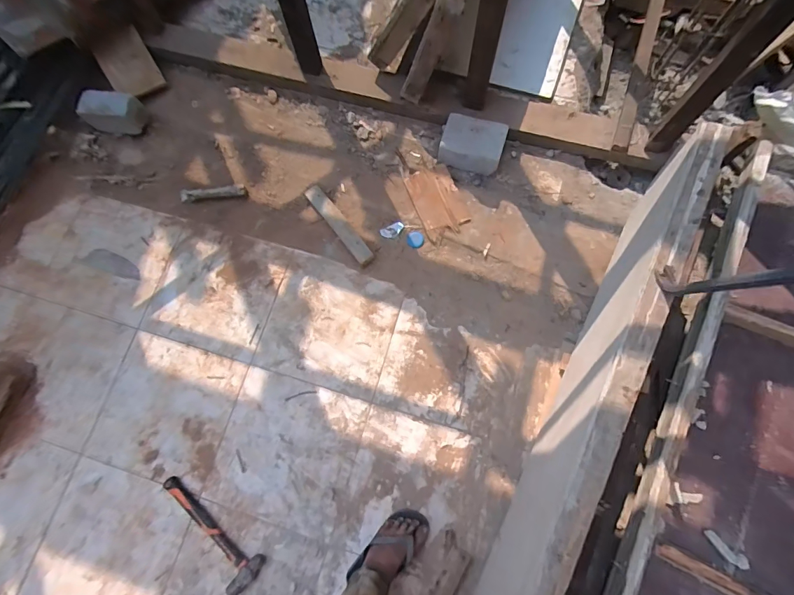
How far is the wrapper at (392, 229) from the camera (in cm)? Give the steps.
Endpoints: (380, 235), (404, 224)
Actual size ~ 8.6 cm
Apparent size = sqrt((404 - 380)**2 + (235 - 224)**2) = 26 px
Focal length ~ 400 px
Distance = focal length * actual size / apparent size = 400 * 8.6 / 26 = 132.3 cm
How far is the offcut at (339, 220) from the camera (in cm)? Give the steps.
Endpoints: (309, 187), (370, 262)
Actual size ~ 31.9 cm
Apparent size = sqrt((370 - 309)**2 + (262 - 187)**2) = 97 px
Distance = focal length * actual size / apparent size = 400 * 31.9 / 97 = 131.5 cm
